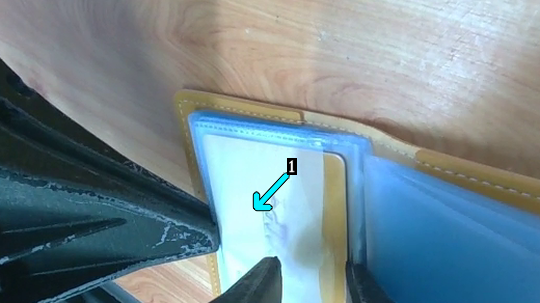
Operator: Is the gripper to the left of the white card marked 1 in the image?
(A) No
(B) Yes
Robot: A
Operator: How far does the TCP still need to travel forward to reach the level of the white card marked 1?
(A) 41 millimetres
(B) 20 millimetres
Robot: B
